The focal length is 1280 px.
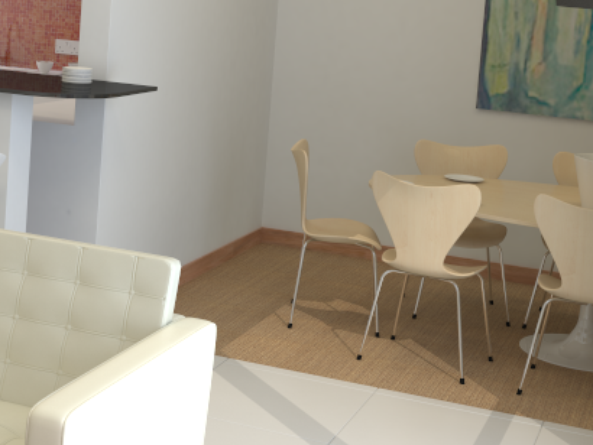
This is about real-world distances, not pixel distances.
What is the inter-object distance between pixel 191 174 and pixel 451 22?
6.42 feet

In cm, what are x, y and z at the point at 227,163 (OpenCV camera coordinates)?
(-41, -35, 774)

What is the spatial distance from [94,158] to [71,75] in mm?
465

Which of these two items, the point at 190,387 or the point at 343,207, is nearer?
the point at 190,387

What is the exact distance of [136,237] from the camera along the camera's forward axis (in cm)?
658

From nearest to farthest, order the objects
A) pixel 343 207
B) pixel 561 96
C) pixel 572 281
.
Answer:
pixel 572 281, pixel 561 96, pixel 343 207

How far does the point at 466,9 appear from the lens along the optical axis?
25.9 feet

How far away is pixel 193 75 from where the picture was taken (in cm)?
701

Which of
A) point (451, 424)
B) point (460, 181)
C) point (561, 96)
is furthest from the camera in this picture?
point (561, 96)

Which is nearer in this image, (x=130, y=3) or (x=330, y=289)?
(x=130, y=3)

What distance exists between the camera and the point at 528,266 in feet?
26.4

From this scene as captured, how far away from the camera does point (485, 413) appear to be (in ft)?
18.4

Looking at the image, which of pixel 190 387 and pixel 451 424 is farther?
pixel 451 424

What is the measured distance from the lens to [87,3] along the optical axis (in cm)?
594

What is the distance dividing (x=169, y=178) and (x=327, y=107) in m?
1.69

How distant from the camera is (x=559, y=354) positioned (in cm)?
659

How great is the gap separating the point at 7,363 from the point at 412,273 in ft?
8.77

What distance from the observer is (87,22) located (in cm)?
595

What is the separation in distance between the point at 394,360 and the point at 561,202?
3.75 feet

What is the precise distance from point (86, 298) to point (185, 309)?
9.62ft

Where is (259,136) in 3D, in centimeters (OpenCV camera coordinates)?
(-23, -55, 824)

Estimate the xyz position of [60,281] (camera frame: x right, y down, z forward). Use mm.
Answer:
(-713, 179, 3865)

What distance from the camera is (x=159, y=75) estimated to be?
21.5 ft
